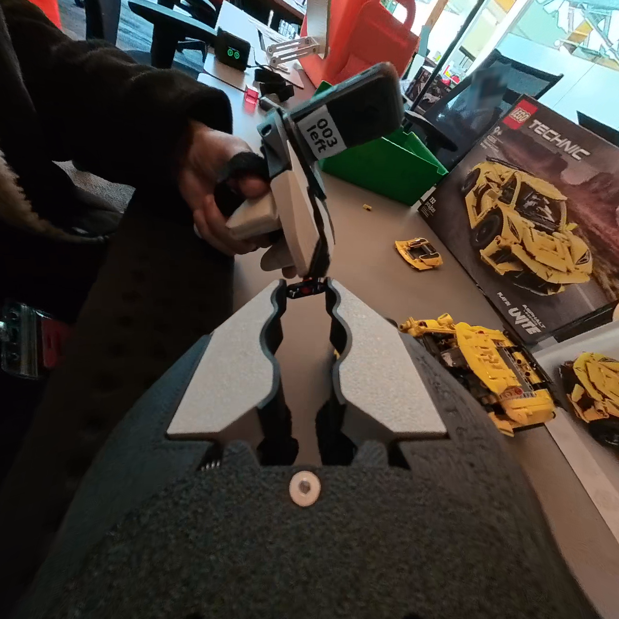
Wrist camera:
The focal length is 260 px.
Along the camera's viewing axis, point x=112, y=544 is 1.7 in out.
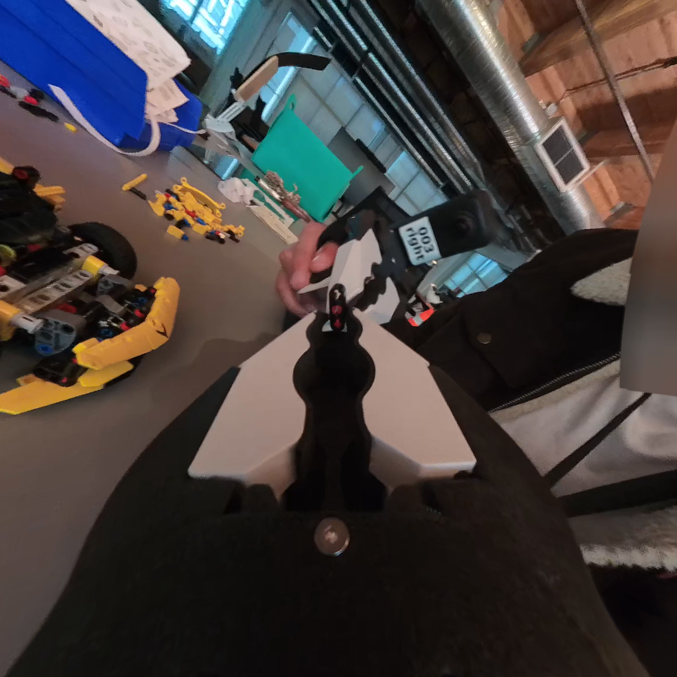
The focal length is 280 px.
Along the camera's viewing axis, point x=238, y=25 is 192.3 in out.
